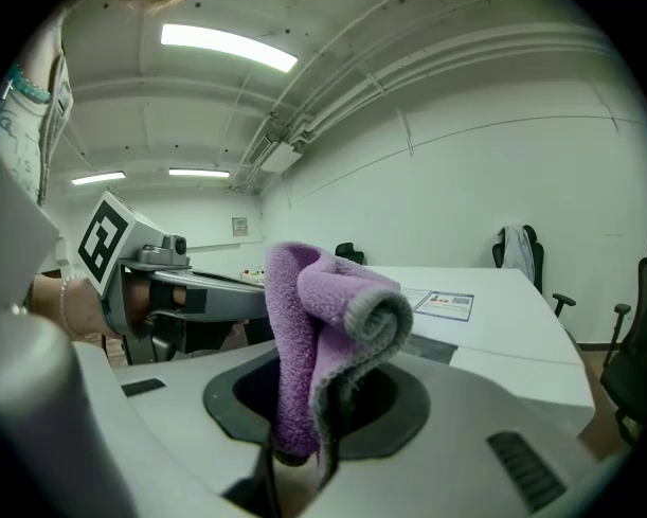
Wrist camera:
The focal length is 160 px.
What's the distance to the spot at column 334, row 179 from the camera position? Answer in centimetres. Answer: Somewhere near 243.5 cm.
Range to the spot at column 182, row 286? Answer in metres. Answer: 0.098 m, roughly.
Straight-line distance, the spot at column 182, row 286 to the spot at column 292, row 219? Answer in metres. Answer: Just about 3.492 m.
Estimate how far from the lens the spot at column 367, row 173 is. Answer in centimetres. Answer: 197.9 cm.
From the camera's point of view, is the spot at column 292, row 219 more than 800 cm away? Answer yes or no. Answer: no
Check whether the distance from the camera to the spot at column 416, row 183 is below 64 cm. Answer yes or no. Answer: no
